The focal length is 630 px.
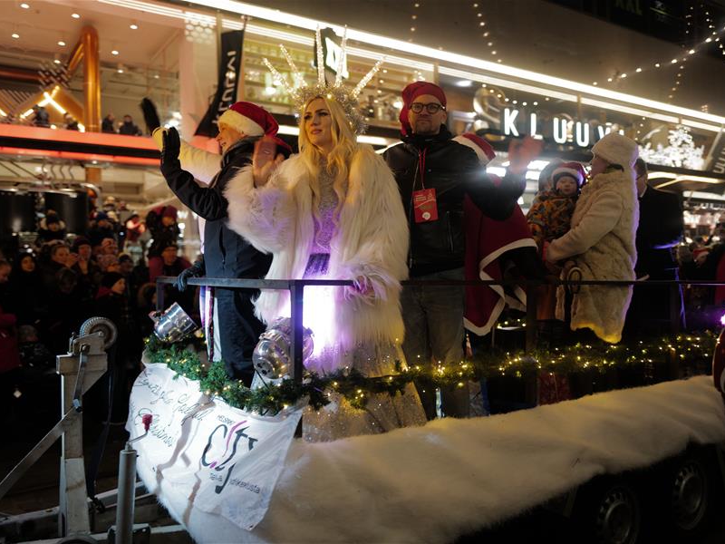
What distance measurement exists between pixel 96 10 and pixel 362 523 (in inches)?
358

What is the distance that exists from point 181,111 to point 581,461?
8.73m

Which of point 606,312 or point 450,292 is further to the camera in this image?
point 606,312

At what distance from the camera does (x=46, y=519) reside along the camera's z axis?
2983mm

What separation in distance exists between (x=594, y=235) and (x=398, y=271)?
1.76 metres

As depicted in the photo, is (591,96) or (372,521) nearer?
(372,521)

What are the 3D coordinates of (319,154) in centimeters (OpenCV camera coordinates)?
(-22, -61, 328)

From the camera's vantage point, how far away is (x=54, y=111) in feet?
37.9

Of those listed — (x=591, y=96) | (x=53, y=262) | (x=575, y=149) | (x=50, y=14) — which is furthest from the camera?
(x=591, y=96)

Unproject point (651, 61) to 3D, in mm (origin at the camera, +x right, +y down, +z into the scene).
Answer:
(6868, -5018, 15204)

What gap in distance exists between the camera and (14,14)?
399 inches

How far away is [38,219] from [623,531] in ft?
30.2

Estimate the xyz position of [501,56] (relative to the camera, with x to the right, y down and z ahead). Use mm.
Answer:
(2775, -4300, 12681)

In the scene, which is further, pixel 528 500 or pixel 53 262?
pixel 53 262

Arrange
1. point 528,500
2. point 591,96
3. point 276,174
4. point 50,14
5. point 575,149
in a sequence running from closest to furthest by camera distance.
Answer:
1. point 528,500
2. point 276,174
3. point 50,14
4. point 575,149
5. point 591,96

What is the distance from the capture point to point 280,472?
7.40 feet

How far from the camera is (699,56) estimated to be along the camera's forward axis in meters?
16.4

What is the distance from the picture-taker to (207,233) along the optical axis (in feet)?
12.0

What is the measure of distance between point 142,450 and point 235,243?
3.89 ft

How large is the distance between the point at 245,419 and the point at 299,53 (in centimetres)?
924

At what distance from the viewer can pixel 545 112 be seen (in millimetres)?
12309

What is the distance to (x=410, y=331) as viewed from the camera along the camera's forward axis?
138 inches

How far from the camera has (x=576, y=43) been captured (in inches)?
537
